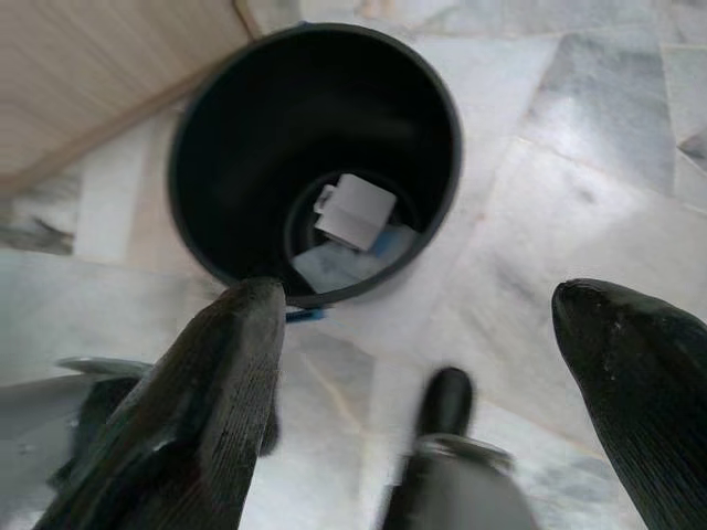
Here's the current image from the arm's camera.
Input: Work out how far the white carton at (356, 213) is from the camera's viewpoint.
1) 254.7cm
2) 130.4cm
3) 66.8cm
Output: 3
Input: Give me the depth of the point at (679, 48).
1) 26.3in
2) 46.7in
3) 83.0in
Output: 1
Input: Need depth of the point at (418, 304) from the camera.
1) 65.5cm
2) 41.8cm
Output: 1
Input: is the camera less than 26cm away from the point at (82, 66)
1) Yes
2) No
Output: 2
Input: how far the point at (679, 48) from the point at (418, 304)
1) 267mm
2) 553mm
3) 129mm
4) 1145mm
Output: 2
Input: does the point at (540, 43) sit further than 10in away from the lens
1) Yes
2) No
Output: 1
